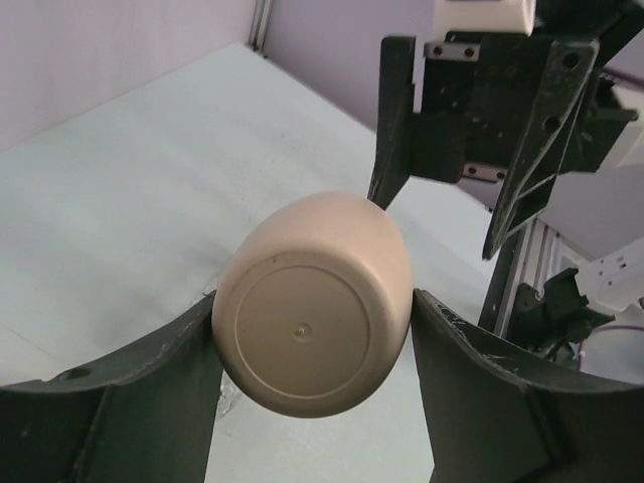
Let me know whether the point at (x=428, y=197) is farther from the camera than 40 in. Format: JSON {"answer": false}
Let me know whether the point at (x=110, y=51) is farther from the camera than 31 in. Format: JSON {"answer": false}
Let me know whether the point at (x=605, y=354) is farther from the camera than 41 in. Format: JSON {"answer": false}
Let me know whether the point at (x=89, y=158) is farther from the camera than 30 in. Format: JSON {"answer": false}
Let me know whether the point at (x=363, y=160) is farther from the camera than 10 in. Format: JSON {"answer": true}
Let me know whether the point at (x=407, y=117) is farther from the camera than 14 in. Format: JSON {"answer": false}
